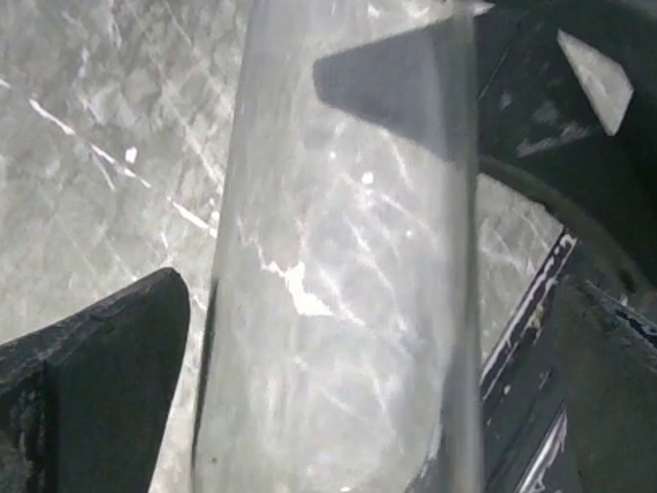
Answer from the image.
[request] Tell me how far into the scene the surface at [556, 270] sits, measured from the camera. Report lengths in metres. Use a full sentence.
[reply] Relative to the camera, the surface at [556, 270] sits at a depth of 0.466 m.
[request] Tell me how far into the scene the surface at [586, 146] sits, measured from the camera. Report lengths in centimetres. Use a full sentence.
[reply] The surface at [586, 146] sits 19.1 cm from the camera.
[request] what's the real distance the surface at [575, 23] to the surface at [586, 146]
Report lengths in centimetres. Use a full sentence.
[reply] Measured in 3D, the distance from the surface at [575, 23] to the surface at [586, 146] is 6.9 cm.
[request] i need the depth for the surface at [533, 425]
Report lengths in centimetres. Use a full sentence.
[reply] The surface at [533, 425] is at a depth of 45.1 cm.
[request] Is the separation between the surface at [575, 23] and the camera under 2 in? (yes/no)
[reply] No
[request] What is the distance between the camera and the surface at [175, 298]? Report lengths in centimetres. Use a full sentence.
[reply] Looking through the camera, the surface at [175, 298] is about 14.0 cm away.
